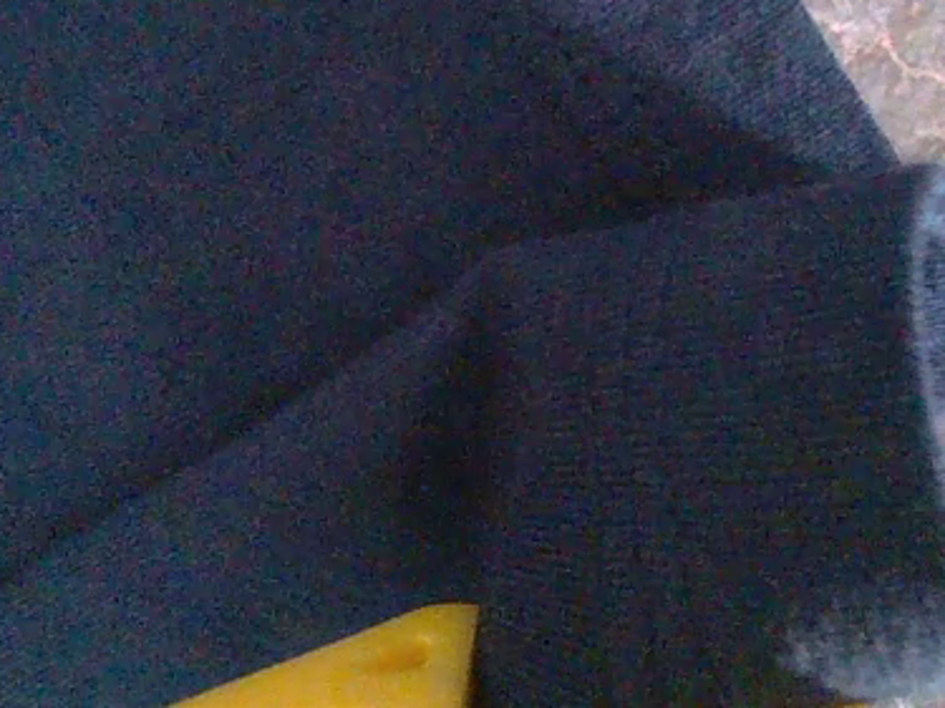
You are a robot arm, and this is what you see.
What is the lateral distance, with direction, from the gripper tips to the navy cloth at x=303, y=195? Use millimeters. About 21 millimeters left, I think.
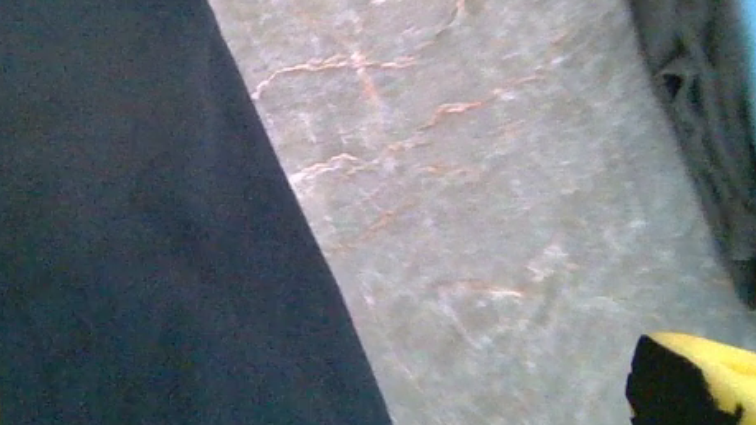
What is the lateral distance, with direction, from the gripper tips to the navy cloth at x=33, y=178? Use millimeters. About 87 millimeters left, I think.
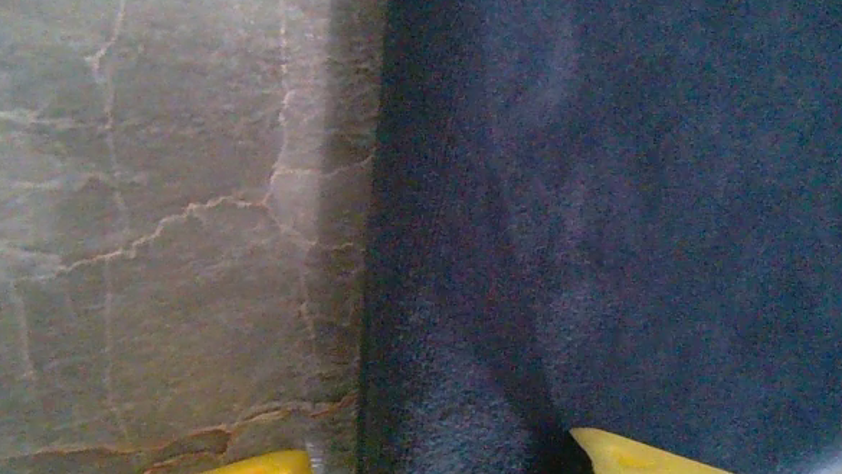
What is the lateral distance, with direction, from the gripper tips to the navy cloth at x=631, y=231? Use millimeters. About 36 millimeters right, I think.
